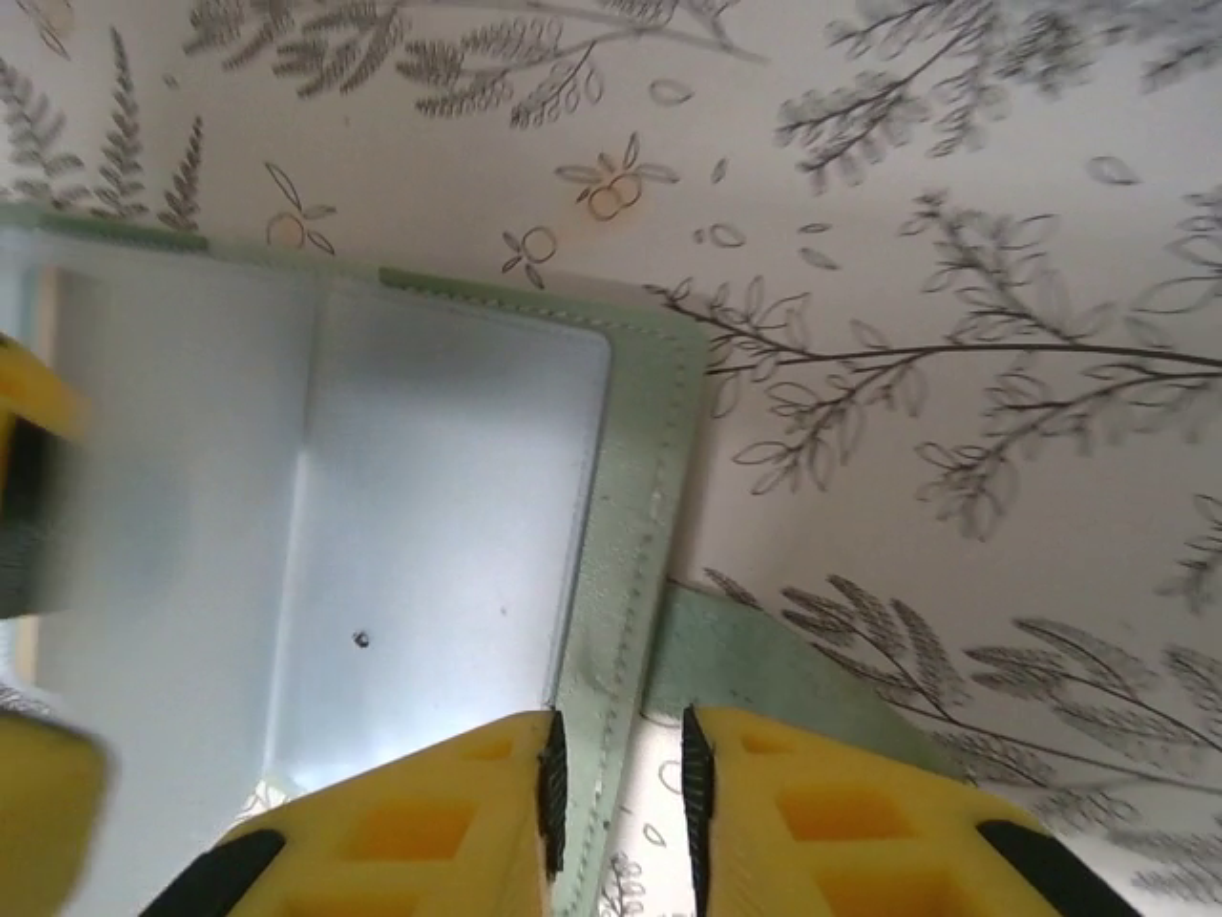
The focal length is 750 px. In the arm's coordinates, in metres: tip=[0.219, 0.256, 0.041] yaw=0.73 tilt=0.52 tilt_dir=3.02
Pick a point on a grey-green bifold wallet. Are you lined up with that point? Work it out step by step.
Grey-green bifold wallet: at (367, 505)
Where the gripper would land: (685, 670)
Error right in the picture ≈ -0.057 m
Error up in the picture ≈ 0.024 m
Picture right, in the arm's axes = (cos(yaw), sin(yaw)) = (cos(0.73), sin(0.73)) = (0.745, 0.667)
Picture up, in the arm's axes = (-sin(yaw), cos(yaw)) = (-0.667, 0.745)
Move = error right × picture right + error up × picture up = -0.057 × (0.745, 0.667) + 0.024 × (-0.667, 0.745) = (-0.058, -0.020) m
Target = tip + move = (0.219, 0.256) + (-0.058, -0.020) = (0.161, 0.236) m
Distance to move = √((-0.058)² + (-0.020)²) = 0.061 m
Lined up (within 0.02 m)? 0.061 ≥ 0.02, so no
